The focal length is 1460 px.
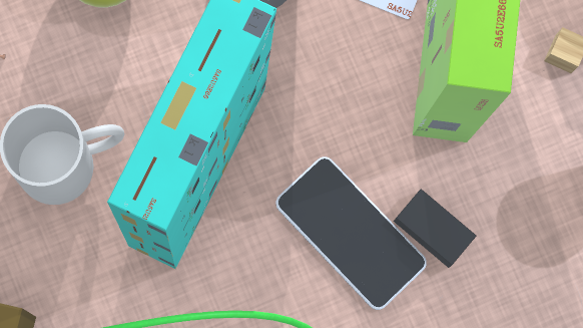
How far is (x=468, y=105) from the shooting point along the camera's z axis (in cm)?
128.9

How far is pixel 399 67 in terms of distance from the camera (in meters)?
1.451

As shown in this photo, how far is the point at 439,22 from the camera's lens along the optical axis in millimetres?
1340

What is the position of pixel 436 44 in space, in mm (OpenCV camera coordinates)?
(132, -109, 1340)

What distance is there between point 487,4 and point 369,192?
10.43 inches

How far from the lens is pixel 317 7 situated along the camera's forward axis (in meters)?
1.457

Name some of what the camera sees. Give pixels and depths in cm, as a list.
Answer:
- mug [52,152]: 141.4 cm
- box [195,126]: 114.0 cm

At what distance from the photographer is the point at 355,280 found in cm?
140.3

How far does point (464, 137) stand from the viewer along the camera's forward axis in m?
1.420

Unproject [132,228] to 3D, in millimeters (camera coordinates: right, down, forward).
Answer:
(-133, 54, 1225)

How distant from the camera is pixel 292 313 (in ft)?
4.602

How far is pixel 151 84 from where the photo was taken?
1.435 m
